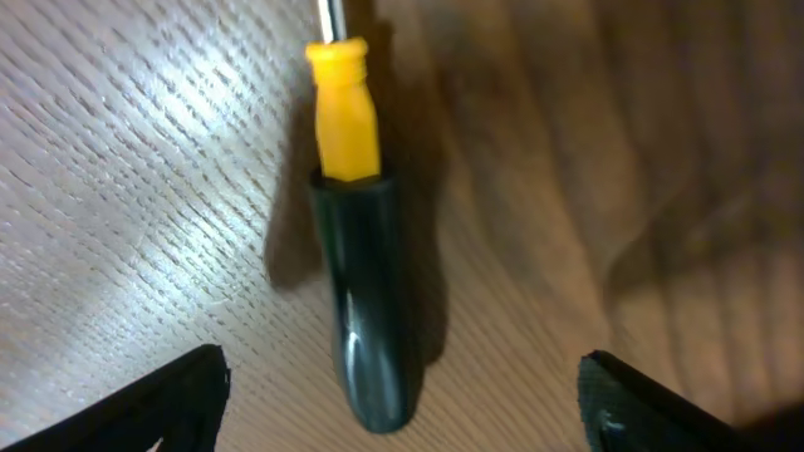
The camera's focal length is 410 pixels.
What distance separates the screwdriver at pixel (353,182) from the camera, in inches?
3.0 inches.
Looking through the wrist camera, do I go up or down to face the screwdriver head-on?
Up.
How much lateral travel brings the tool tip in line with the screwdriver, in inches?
Left 0.3 inches.
